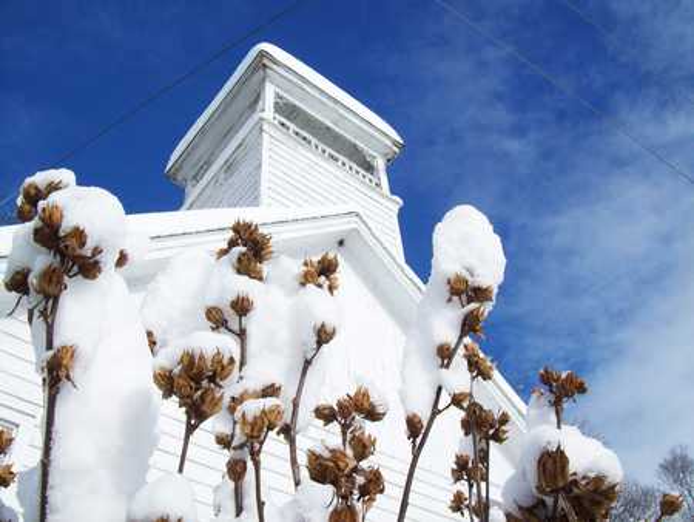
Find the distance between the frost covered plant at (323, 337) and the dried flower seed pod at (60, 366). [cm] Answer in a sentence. The estimated distance from the dried flower seed pod at (60, 366) to the frost covered plant at (323, 337) is 20.5 centimetres.
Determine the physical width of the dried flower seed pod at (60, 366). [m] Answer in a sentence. The dried flower seed pod at (60, 366) has a width of 0.019 metres.
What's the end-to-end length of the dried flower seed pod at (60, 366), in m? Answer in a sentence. The true length of the dried flower seed pod at (60, 366), not its pixel size, is 0.035 metres.
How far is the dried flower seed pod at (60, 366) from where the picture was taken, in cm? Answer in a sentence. Measured from the camera, the dried flower seed pod at (60, 366) is 71.3 centimetres away.
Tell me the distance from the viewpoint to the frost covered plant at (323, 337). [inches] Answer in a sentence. From the viewpoint of this photo, the frost covered plant at (323, 337) is 30.9 inches away.
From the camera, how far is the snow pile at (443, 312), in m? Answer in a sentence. From the lens, the snow pile at (443, 312) is about 0.797 metres away.
